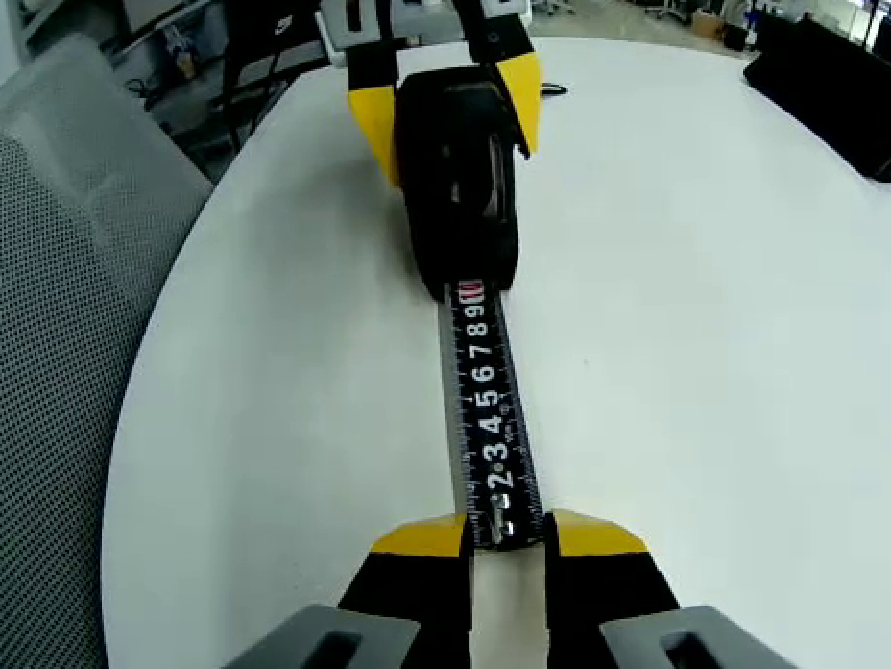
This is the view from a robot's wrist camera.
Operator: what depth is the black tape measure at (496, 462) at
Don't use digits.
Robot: thirteen centimetres
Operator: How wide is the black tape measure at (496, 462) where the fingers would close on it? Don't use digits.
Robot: two centimetres
